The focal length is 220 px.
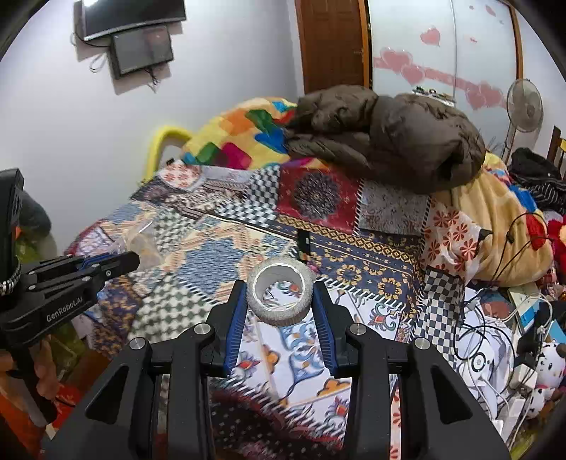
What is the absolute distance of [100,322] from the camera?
353 mm

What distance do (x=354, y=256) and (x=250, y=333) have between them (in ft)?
0.70

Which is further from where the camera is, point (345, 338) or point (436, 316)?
point (436, 316)

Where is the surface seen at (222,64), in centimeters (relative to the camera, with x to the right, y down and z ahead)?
(-44.0, -137.3, 133.3)

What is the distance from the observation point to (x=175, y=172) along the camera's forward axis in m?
0.75

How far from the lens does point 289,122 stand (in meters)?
0.64

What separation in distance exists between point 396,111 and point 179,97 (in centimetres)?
142.5

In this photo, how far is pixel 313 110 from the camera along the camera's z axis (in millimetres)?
582

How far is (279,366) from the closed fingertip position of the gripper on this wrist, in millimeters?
179

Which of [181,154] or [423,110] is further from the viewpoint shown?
[181,154]

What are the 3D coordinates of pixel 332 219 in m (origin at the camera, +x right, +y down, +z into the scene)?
(0.126, -0.034, 0.481)

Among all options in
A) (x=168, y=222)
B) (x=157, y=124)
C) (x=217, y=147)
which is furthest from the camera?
(x=157, y=124)

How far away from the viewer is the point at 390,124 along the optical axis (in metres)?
0.31

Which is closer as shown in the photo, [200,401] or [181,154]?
[200,401]

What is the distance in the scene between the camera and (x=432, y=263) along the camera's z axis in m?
0.33

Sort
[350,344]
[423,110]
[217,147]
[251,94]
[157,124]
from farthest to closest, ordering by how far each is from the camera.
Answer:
[251,94]
[157,124]
[217,147]
[423,110]
[350,344]

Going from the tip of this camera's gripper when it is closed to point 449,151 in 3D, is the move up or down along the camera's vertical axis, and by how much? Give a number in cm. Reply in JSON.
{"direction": "up", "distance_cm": 16.0}

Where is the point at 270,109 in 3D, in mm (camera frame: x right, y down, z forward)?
(-26, -554, 858)

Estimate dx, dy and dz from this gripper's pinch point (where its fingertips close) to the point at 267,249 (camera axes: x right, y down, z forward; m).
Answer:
(-0.018, -0.009, 0.267)

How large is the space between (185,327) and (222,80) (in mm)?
1808

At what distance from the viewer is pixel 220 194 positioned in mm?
644

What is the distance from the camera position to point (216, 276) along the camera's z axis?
0.37 metres

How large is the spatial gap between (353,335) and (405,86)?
2.10 m

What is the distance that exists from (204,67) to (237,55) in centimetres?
41.4

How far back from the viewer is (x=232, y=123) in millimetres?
741

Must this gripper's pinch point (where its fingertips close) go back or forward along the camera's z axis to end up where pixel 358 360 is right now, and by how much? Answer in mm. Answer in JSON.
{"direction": "back", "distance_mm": 69}

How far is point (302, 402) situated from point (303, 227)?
31.0 cm
